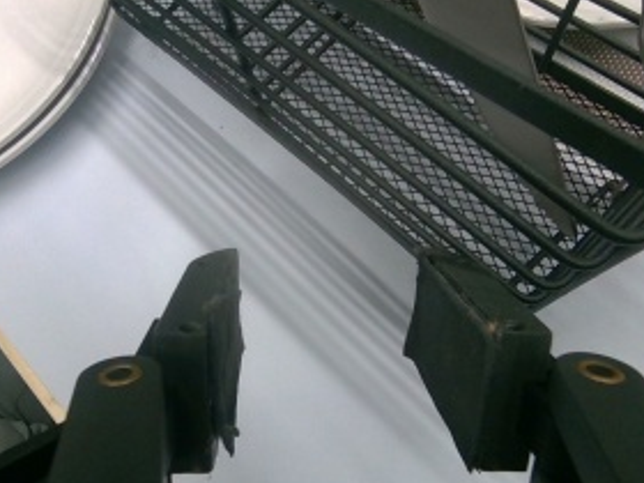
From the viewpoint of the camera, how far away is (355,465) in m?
0.170

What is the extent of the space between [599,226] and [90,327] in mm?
180

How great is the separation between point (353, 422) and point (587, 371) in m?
0.116

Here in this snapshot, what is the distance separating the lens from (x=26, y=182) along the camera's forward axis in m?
0.218

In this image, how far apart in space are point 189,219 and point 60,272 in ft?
0.196

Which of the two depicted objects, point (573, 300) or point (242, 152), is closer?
point (573, 300)

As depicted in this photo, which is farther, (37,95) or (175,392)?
(37,95)

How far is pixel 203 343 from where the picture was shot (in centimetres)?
7.1

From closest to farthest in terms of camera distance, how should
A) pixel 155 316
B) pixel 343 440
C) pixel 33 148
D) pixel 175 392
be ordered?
pixel 175 392, pixel 343 440, pixel 155 316, pixel 33 148

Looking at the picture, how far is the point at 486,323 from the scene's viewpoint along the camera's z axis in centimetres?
7.7

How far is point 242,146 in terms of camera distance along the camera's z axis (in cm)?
21.1

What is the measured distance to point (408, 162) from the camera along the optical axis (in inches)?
7.52

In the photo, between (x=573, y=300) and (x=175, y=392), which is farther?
(x=573, y=300)

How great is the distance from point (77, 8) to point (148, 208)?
0.340ft

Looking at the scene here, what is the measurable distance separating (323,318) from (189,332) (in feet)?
0.381

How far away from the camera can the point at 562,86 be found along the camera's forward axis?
201 mm

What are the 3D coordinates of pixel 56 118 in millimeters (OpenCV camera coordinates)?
(-114, -53, 207)

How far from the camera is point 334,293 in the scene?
0.188m

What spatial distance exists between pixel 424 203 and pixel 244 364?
0.088m

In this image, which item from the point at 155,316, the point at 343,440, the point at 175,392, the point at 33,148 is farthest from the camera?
the point at 33,148

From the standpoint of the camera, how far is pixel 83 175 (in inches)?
8.47

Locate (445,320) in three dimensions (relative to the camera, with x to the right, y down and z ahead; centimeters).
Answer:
(2.1, 1.4, 8.9)

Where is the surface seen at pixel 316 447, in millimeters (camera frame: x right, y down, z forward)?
(-2, 72, 173)
